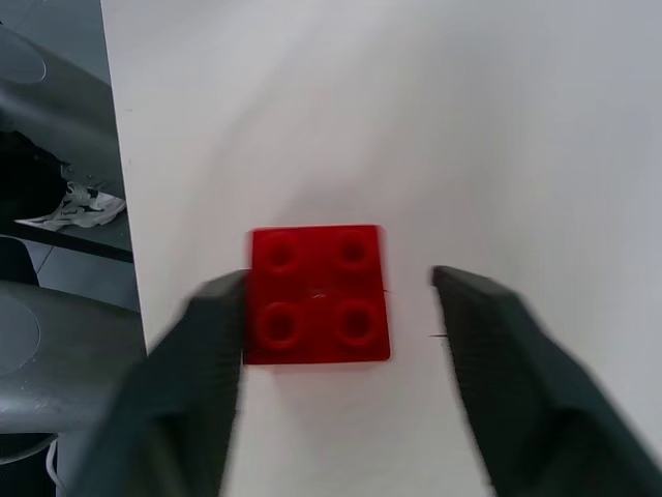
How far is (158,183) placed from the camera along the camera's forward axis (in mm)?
150

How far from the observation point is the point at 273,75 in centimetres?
16.5

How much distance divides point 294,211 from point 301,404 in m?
0.065

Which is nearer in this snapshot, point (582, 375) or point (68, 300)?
point (582, 375)

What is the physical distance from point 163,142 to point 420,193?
9.9cm

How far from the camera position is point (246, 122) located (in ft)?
0.516

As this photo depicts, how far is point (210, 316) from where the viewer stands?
0.075 m

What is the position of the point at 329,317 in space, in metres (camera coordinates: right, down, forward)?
(0.001, 0.016, 0.094)

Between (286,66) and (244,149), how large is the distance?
4.2cm

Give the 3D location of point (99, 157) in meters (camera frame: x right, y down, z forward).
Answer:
(-0.224, -0.088, 0.401)

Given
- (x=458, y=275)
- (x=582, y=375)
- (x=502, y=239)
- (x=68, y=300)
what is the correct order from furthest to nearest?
(x=68, y=300) → (x=502, y=239) → (x=458, y=275) → (x=582, y=375)

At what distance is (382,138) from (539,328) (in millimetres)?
99

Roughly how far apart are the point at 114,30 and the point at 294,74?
85mm

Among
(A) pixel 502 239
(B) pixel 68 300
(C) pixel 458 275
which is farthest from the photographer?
(B) pixel 68 300

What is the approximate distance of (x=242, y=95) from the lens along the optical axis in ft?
0.531

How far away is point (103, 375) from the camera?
296 millimetres

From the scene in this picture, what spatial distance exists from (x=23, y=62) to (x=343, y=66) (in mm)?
311

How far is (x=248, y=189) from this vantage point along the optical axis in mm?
147

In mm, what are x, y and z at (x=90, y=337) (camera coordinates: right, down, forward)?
(-173, 66, 298)

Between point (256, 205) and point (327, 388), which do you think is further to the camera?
point (256, 205)

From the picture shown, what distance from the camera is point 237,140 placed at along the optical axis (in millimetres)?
155

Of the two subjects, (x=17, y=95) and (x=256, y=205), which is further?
(x=17, y=95)

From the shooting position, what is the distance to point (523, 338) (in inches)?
2.70
